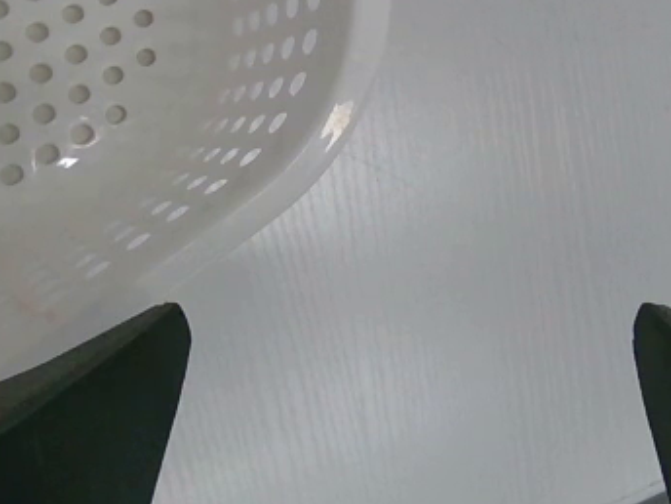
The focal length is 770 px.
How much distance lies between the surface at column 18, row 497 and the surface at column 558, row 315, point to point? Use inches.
10.3
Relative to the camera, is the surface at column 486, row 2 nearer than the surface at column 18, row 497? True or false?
False
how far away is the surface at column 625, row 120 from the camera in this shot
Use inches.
12.7
